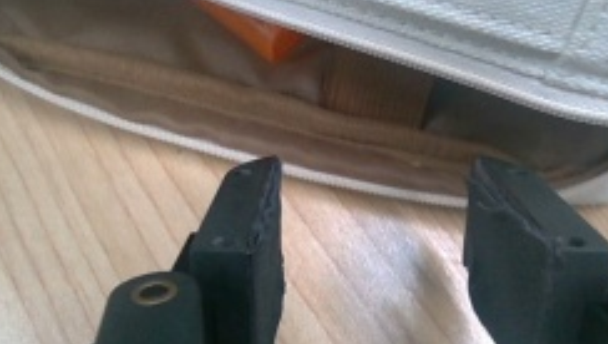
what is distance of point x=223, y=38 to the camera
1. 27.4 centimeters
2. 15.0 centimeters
2. 15.0 centimeters
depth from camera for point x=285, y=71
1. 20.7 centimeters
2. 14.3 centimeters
2. 14.3 centimeters
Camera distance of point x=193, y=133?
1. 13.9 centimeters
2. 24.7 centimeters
1. 13.9 centimeters
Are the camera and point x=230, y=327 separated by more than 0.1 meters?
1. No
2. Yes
1. No
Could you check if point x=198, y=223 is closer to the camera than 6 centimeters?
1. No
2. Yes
1. No
